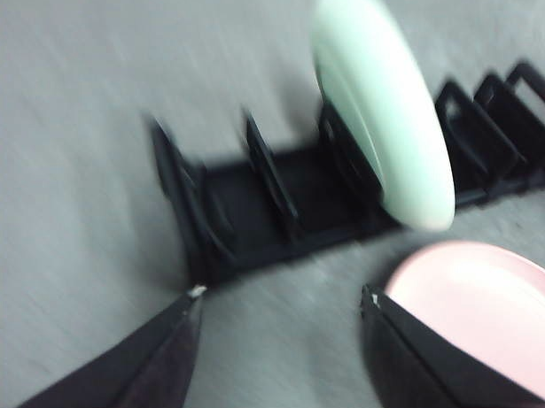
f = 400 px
In this picture, how far from the camera is the surface at (x=19, y=52)? Tell me briefly. -> Estimated at 0.459 meters.
In this picture, how far from the camera is the surface at (x=396, y=134)? Tell me briefly. -> Estimated at 0.237 meters.
In this picture, how far from the camera is the surface at (x=484, y=55)? Tell me briefly. -> Estimated at 0.569 meters.
In this picture, how far from the camera is the surface at (x=159, y=311)? Tell me briefly. -> Estimated at 0.315 meters.
In this picture, how far from the camera is the surface at (x=377, y=184)? Tell me briefly. -> Estimated at 0.302 meters.
In this picture, how far from the camera is the surface at (x=486, y=316)? Tell me briefly. -> Estimated at 0.336 meters.
the depth at the surface at (x=369, y=30)? Tell me briefly. -> Roughly 0.227 meters from the viewpoint.
